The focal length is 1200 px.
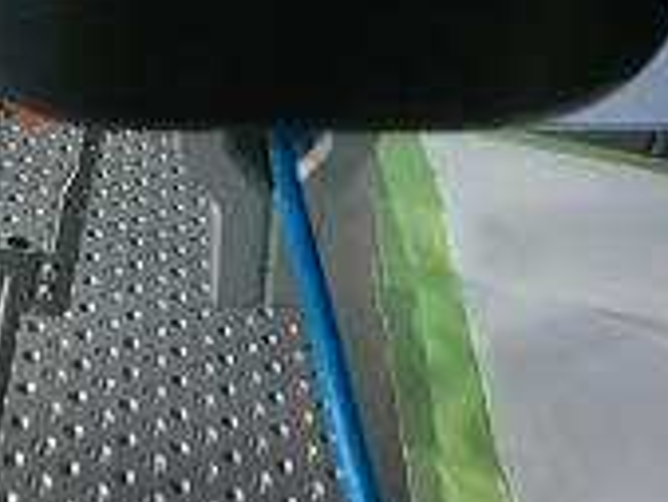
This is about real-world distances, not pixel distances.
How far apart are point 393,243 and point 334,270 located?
2.13 inches

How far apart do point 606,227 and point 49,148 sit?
0.328 m

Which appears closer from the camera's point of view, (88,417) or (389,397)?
(88,417)

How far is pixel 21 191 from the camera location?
569 millimetres

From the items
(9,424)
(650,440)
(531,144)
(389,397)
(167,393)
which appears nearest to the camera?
(9,424)

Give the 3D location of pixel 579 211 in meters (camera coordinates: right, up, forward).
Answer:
(0.142, 0.024, 0.732)

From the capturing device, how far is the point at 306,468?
17.95 inches

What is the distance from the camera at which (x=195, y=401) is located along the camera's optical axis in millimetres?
470

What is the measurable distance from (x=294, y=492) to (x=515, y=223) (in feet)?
0.965

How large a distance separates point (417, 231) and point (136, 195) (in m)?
0.152

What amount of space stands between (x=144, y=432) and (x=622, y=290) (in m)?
0.321

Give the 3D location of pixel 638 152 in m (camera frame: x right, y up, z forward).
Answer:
(0.208, 0.069, 0.865)

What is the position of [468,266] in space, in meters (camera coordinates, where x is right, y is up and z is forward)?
(0.068, -0.008, 0.631)

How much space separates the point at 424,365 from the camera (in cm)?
53.9

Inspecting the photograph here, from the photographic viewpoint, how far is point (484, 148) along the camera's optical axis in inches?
30.53

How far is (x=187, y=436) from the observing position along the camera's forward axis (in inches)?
17.80

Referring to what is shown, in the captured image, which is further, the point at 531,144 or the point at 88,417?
the point at 531,144

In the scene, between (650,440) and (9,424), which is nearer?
(9,424)

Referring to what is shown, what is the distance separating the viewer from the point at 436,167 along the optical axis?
2.374 ft

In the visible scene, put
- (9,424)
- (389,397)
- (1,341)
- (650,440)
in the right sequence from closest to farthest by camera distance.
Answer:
(1,341) → (9,424) → (389,397) → (650,440)

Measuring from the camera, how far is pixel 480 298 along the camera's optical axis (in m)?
0.606

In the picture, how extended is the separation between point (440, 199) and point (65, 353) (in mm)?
280

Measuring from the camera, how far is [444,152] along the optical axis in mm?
753
